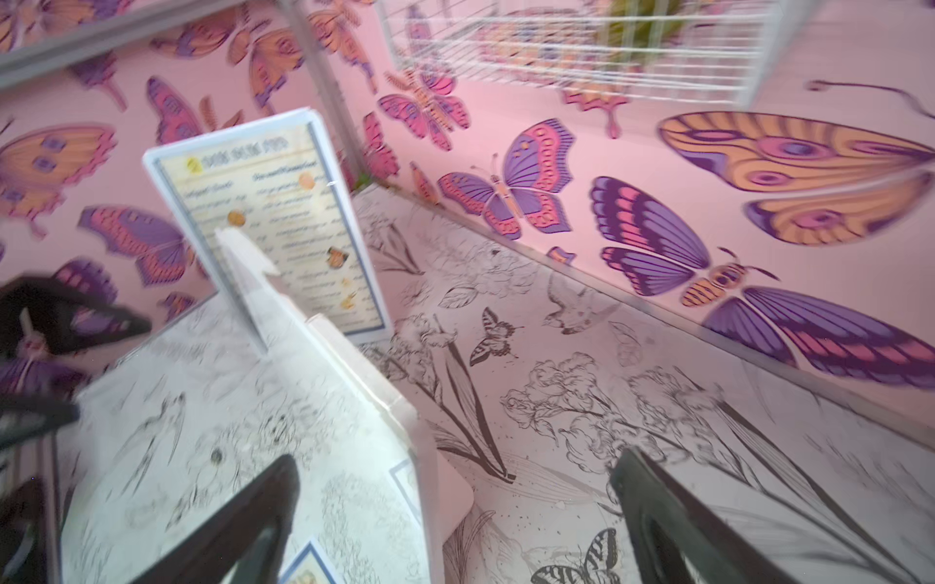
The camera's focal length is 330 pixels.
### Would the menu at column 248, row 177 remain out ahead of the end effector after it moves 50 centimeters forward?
no

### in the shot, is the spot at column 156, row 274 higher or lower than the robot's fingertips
higher

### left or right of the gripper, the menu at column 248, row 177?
left

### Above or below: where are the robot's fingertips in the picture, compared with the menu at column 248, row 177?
below

